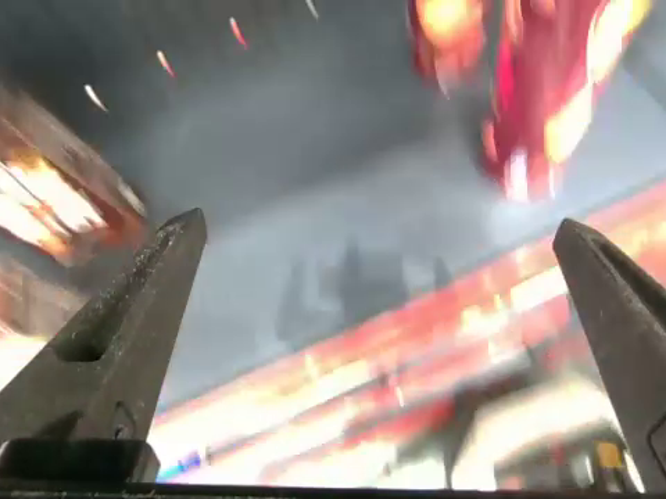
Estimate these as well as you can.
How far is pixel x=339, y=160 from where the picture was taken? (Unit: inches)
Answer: Approx. 15.8 in
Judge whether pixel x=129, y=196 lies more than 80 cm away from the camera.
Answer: Nope
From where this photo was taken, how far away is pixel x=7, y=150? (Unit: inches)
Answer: Approx. 11.3 in
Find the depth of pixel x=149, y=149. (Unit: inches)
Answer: Approx. 17.3 in
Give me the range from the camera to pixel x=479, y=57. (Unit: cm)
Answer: Approx. 41.9 cm
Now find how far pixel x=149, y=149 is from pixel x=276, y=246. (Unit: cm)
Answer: Approx. 17.1 cm
